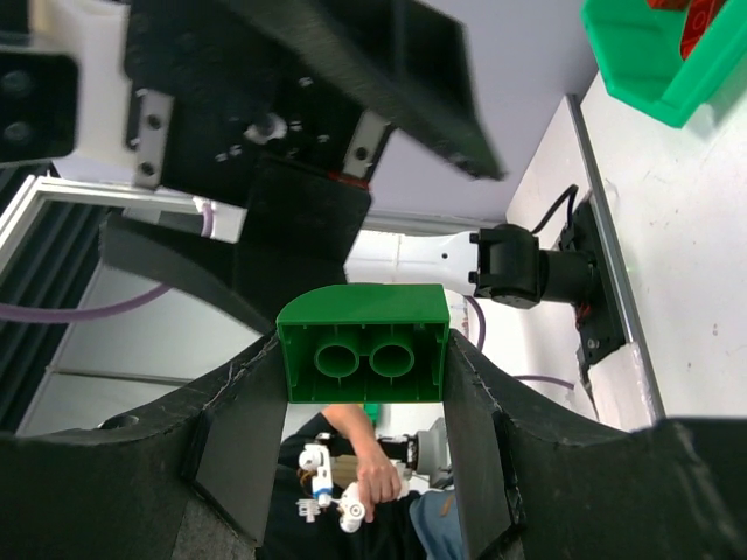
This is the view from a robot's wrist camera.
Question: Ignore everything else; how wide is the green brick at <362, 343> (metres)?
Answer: 0.047 m

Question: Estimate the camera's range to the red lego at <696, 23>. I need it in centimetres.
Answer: 37.9 cm

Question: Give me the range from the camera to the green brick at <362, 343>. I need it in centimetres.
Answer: 13.6 cm

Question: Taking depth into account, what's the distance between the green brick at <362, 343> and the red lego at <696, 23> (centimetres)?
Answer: 42.9 cm

